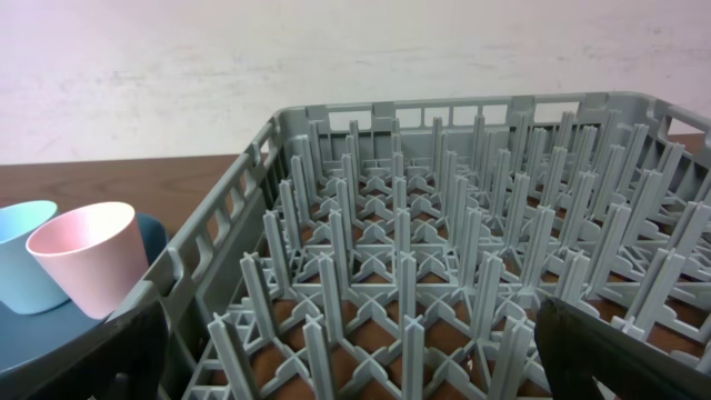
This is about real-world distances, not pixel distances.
The estimated distance from point (253, 131) to point (29, 60) is 37.0 cm.
Comparing how far point (642, 57) and point (102, 161) are from the camera, the nearer is point (642, 57).
By my estimate, point (358, 268) is 34.8 cm from the camera.
Between point (253, 131) and point (479, 266), the one more in the foreground is point (479, 266).
Comparing point (29, 60) with point (262, 383), the object at greater depth is point (29, 60).
